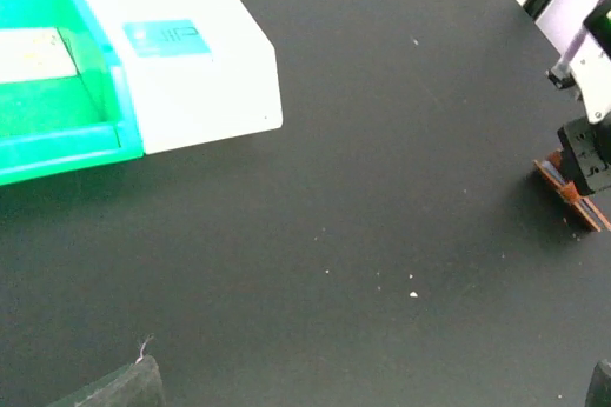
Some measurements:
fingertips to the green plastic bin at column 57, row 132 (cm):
31.9
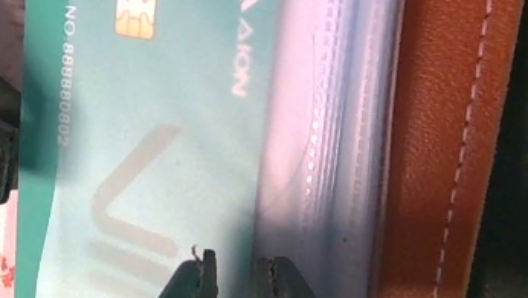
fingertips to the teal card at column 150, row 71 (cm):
3.9
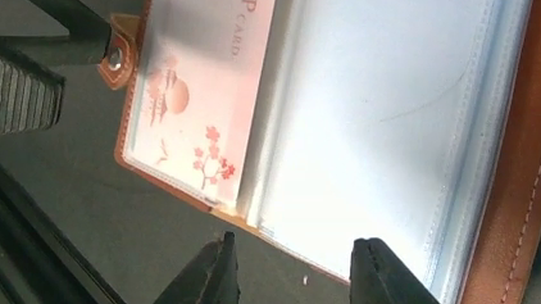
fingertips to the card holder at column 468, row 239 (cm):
5.2
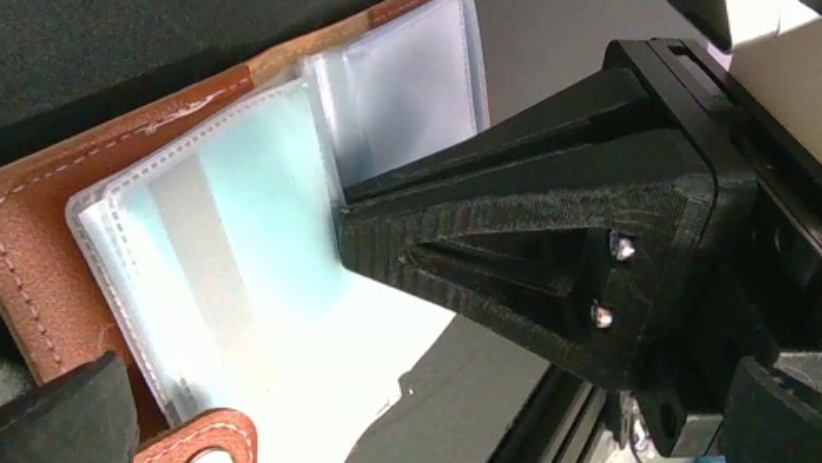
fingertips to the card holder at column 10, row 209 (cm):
6.7
